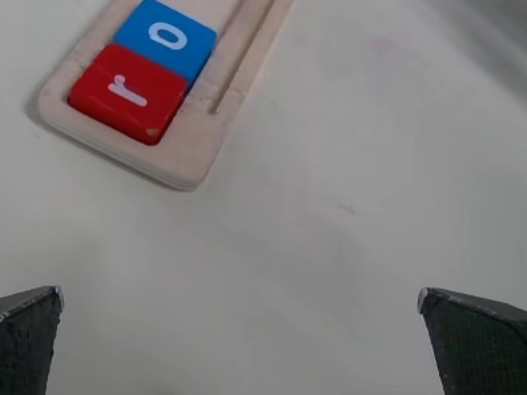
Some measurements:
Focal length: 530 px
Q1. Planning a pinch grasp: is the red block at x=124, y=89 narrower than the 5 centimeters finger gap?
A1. yes

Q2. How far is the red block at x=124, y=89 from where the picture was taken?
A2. about 16.7 centimeters

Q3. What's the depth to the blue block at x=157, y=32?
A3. about 18.5 centimeters

